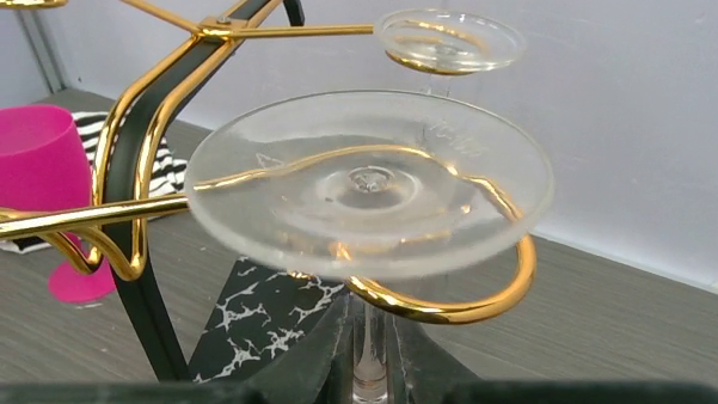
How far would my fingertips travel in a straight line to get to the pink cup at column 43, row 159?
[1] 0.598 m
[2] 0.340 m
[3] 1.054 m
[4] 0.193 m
[2]

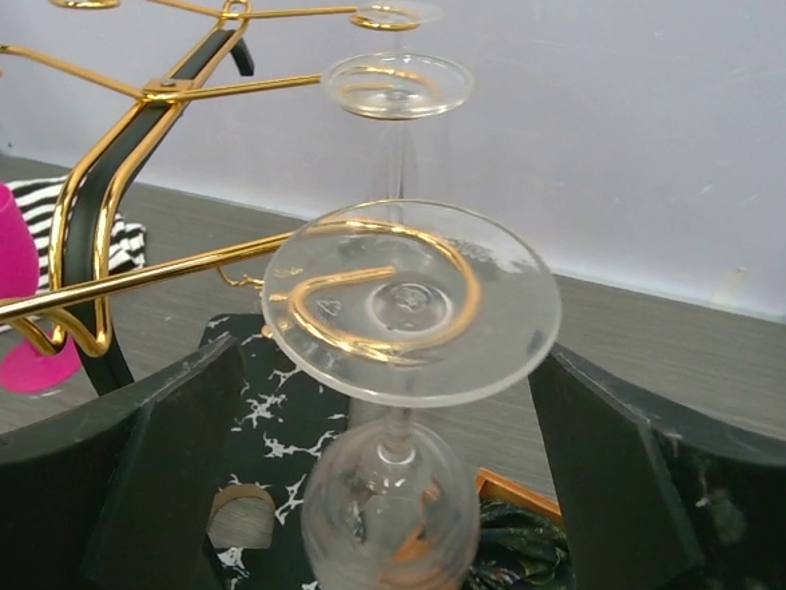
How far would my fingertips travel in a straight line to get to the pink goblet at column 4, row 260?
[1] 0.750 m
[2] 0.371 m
[2]

